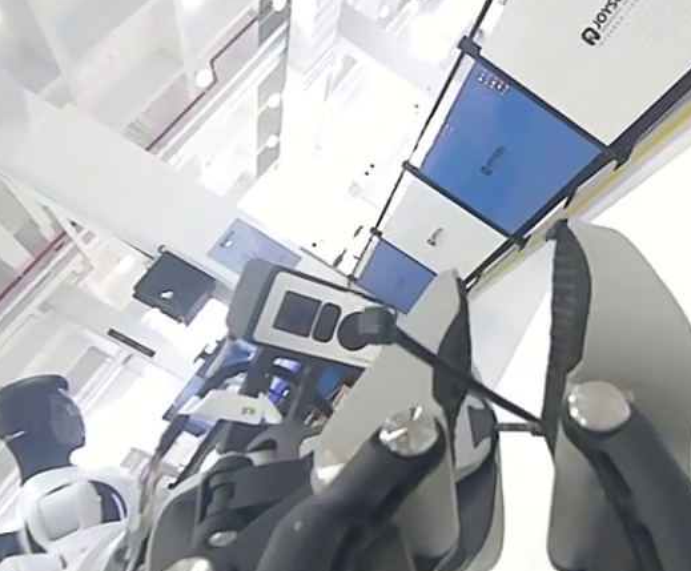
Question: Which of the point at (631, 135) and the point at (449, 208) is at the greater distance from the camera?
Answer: the point at (449, 208)

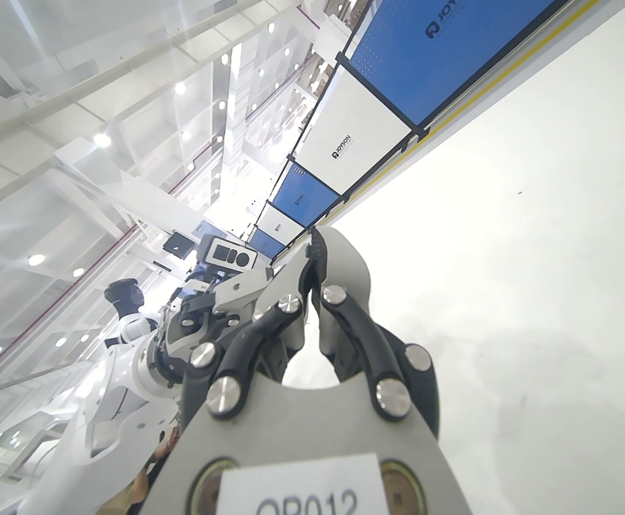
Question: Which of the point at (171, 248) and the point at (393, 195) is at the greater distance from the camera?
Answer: the point at (171, 248)

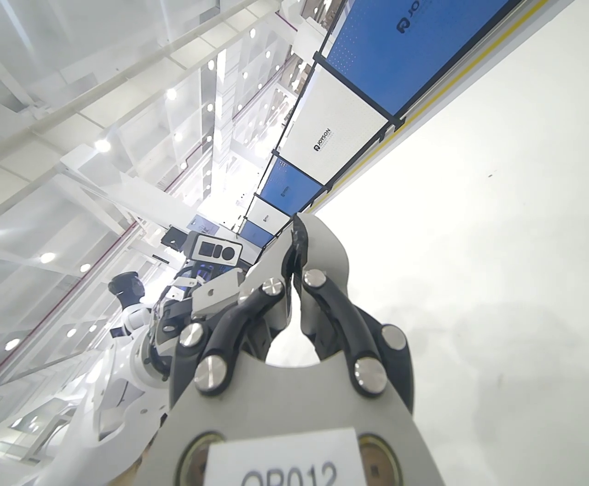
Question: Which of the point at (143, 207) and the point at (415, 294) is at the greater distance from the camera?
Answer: the point at (143, 207)

